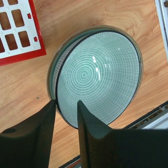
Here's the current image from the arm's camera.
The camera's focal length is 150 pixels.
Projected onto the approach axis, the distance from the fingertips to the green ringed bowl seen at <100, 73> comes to 39 mm.
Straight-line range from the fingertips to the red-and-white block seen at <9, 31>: 97 mm.
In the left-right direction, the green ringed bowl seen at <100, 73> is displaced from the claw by 38 mm right.
